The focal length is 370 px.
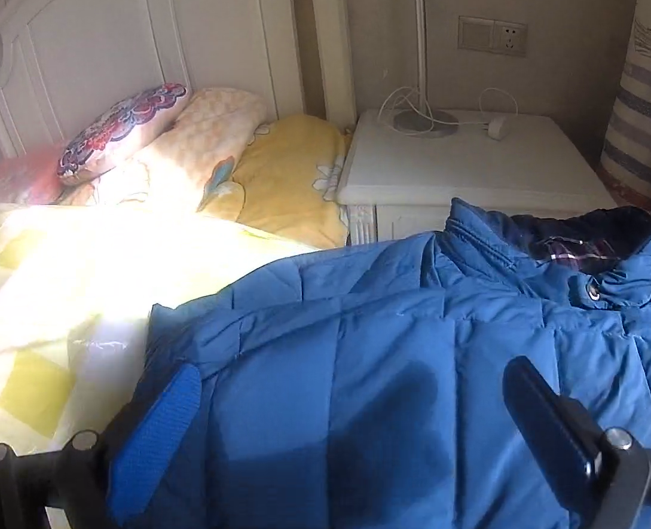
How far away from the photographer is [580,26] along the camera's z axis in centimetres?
59.0

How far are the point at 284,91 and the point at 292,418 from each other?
0.859 m

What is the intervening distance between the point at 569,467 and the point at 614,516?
2.2 cm

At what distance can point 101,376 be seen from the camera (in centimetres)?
21.5

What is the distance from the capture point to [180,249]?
300 mm

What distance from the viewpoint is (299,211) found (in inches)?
24.77

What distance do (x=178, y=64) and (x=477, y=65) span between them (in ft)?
2.507

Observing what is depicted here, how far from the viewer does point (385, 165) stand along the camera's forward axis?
0.664m

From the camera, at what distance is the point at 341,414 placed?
14.7cm

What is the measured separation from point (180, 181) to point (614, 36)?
3.483ft

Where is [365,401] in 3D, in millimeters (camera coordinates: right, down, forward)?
(16, 58, 149)

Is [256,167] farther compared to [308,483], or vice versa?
[256,167]

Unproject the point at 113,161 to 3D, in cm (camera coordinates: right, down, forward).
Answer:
(-42.3, -19.9, 62.5)

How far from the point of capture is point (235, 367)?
0.556 feet

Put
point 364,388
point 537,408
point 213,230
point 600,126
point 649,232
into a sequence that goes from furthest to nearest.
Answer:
point 600,126 → point 213,230 → point 649,232 → point 364,388 → point 537,408

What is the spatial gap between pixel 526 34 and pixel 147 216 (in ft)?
2.895

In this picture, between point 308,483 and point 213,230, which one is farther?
point 213,230

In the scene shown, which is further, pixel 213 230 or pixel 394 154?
pixel 394 154

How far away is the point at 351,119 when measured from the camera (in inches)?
33.82

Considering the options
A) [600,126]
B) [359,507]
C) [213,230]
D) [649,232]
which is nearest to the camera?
[359,507]

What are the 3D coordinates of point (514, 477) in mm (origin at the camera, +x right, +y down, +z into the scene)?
(72, 85, 113)

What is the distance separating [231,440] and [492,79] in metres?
0.926

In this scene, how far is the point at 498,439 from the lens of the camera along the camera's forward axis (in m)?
0.125
